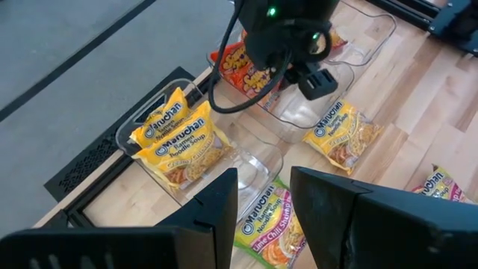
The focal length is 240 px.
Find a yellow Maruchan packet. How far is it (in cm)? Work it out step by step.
Location: (168, 116)
Endpoints: (139, 144), (185, 99)
Apparent size = sqrt((185 - 139)**2 + (144 - 99)**2) = 64 px
True size ~ 11.4 cm
Depth = focal length * true size / apparent size = 240 * 11.4 / 64 = 42.8 cm
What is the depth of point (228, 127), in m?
0.525
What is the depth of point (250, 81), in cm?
48.5
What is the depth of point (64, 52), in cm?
163.8
